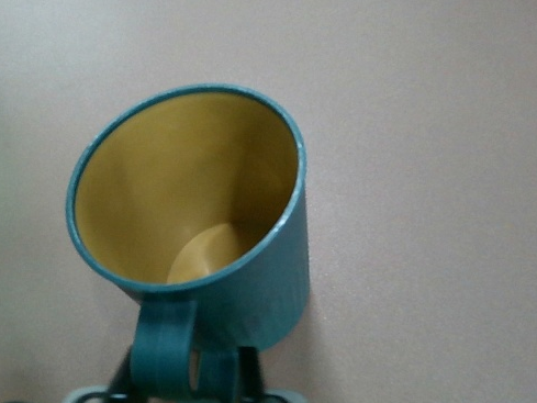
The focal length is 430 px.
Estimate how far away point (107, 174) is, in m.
0.162
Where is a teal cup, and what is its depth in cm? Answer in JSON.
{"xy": [187, 197], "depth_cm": 21.3}
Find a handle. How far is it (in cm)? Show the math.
Pixel: (160, 357)
Opposite edges: (177, 401), (197, 308)
Span in pixels = sqrt((197 - 177)^2 + (401 - 308)^2) = 95 px
Physical span ≈ 2.8 cm
Depth = focal length * physical span / span in pixels = 430 * 2.8 / 95 = 12.7 cm
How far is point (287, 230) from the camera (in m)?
0.126
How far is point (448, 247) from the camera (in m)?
0.208
